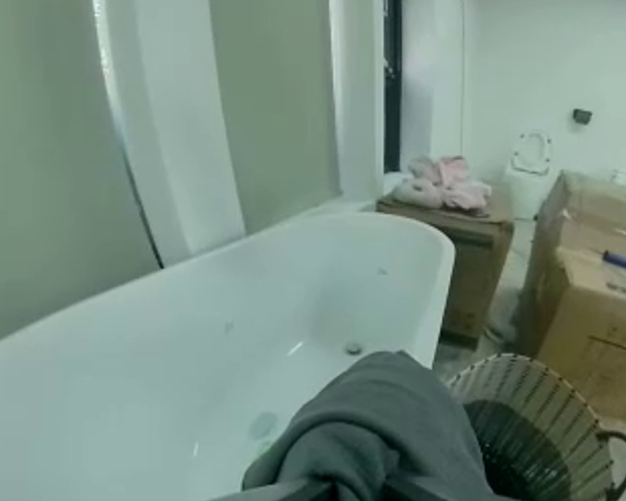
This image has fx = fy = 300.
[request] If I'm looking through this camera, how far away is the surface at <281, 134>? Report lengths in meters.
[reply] 1.29
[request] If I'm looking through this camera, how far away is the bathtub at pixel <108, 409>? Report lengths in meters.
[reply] 0.57
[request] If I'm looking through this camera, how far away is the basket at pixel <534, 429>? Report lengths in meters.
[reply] 0.51
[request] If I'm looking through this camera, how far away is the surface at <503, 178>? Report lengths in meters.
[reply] 2.78
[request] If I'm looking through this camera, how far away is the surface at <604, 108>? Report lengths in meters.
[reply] 2.29
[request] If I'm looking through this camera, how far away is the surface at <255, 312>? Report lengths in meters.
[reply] 0.96
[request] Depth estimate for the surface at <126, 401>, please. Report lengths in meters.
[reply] 0.61
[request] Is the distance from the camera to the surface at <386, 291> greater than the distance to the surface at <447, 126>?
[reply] no
